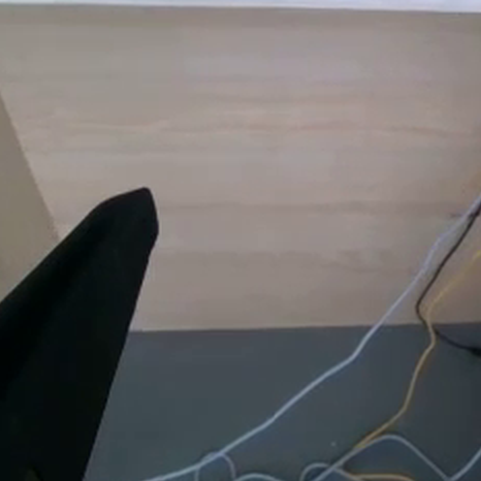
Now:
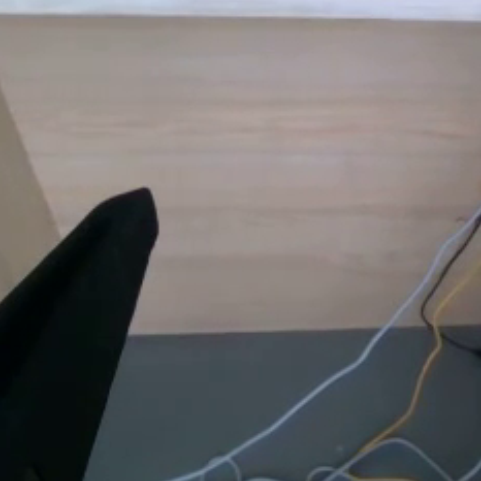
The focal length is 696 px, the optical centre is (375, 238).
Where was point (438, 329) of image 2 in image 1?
[432, 326]
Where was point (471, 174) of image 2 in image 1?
[464, 171]
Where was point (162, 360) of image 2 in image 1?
[157, 356]
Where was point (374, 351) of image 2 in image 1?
[367, 348]
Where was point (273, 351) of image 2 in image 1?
[268, 348]
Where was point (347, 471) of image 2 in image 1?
[341, 467]
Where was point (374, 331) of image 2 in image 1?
[367, 328]
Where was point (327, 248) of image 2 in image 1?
[321, 245]
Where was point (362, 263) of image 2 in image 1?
[356, 260]
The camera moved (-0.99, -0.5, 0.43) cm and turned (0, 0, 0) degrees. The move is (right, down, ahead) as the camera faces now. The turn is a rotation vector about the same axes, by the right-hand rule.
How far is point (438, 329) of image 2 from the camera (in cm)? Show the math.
Match in image 1: (432, 326)
Lens distortion: small
Corrected for the turn = (432, 326) rotated by (0, 0, 0) degrees = (432, 326)
Parallax in x = 432 - 438 = -6 px, too small to triangulate
Depth ≈ 127.2 cm
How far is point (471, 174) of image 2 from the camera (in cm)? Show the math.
Match in image 1: (464, 171)
Lens distortion: small
Corrected for the turn = (464, 171) rotated by (0, 0, 0) degrees = (464, 171)
Parallax in x = 464 - 471 = -7 px, too small to triangulate
Depth ≈ 100.3 cm
